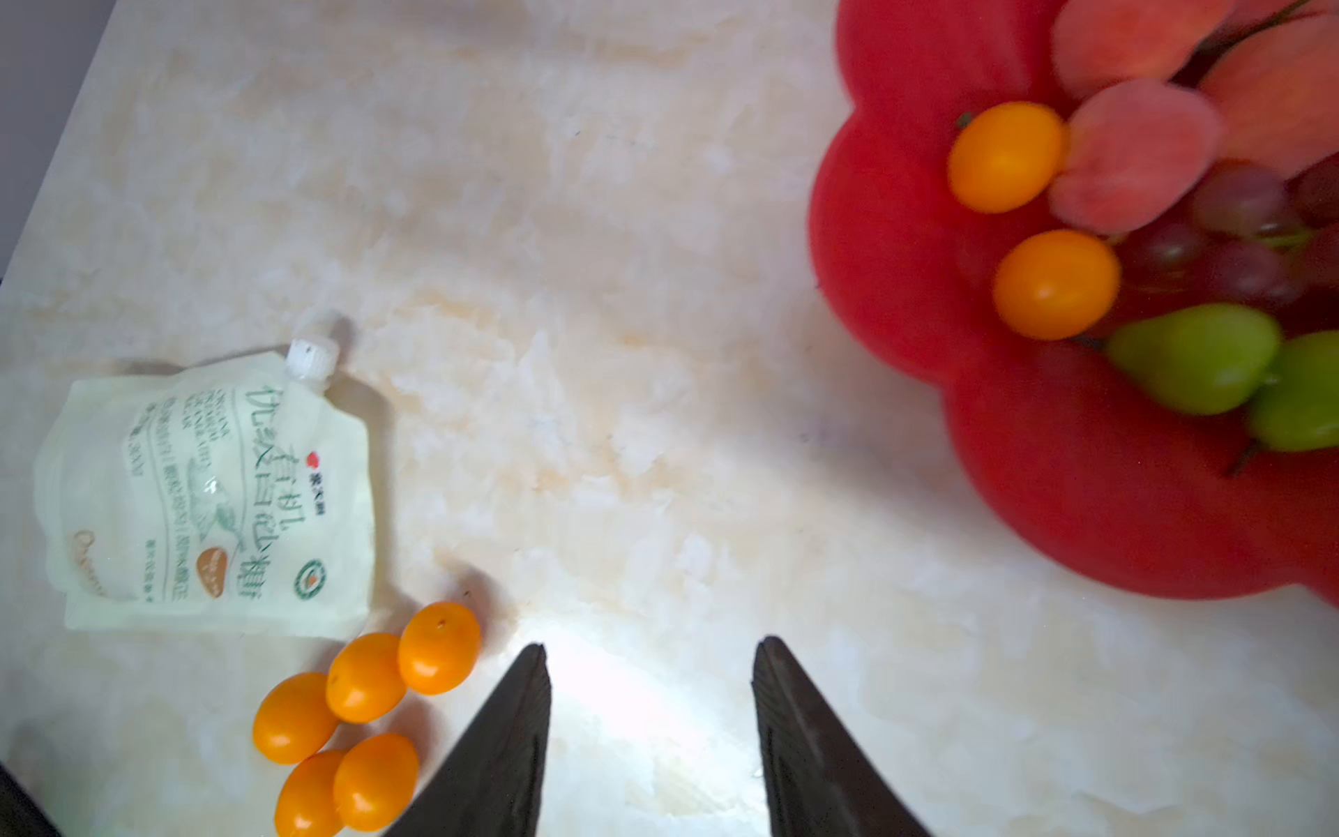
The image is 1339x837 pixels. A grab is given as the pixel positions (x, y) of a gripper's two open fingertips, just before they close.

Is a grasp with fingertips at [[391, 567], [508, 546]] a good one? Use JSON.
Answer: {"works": false, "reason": "misses"}

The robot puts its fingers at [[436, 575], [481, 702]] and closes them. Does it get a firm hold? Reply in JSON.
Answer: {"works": true}

